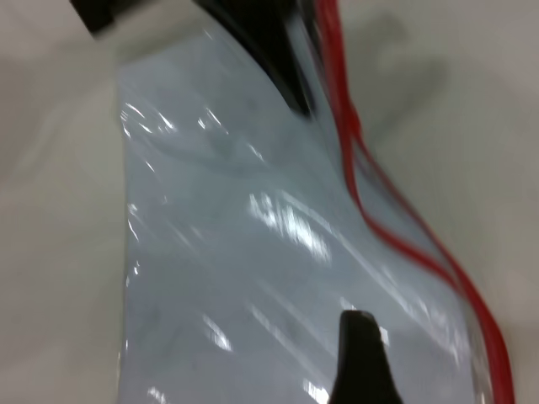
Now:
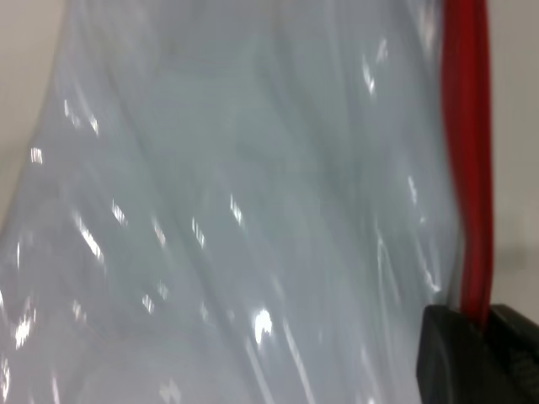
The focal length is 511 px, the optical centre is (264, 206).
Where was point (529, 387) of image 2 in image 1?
on the gripper
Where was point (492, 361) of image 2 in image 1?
on the gripper
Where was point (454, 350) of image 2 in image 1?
on the gripper
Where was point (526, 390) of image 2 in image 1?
on the gripper
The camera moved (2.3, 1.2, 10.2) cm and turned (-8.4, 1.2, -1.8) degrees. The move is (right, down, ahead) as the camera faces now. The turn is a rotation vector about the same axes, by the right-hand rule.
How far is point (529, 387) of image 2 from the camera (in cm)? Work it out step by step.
Same point in image 1: it moves with the camera, so can't triangulate
Depth: about 9.2 cm
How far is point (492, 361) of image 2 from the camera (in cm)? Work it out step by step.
Same point in image 1: it moves with the camera, so can't triangulate
Depth: about 9.9 cm
